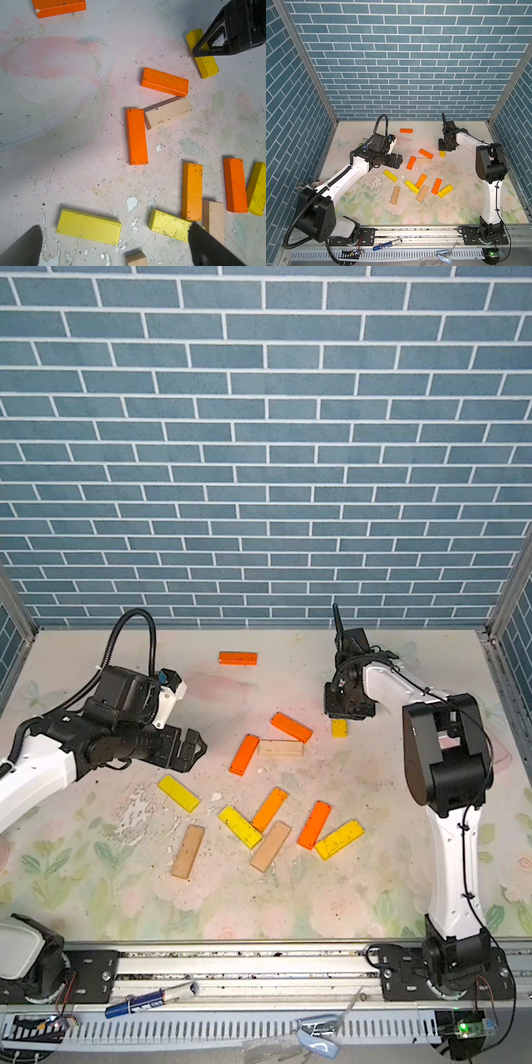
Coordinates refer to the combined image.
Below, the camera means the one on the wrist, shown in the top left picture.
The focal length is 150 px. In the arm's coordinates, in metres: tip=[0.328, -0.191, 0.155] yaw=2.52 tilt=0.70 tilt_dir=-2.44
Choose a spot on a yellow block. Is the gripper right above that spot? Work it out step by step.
Yellow block: pixel (88, 226)
Spot straight below the gripper: (97, 194)
Offset right in the picture ≈ -0.012 m
Offset up in the picture ≈ -0.040 m
Picture right, in the arm's axes = (cos(yaw), sin(yaw)) = (cos(2.52), sin(2.52)) = (-0.813, 0.582)
Picture up, in the arm's axes = (-sin(yaw), cos(yaw)) = (-0.582, -0.813)
Move = offset right · picture right + offset up · picture up = -0.012 · (-0.813, 0.582) + (-0.040) · (-0.582, -0.813) = (0.033, 0.026) m
Goal = tip + move = (0.328, -0.191) + (0.033, 0.026) = (0.361, -0.165) m
Distance to move = √(0.033² + 0.026²) = 0.042 m
Lined up (within 0.02 m)? 0.042 ≥ 0.02, so no
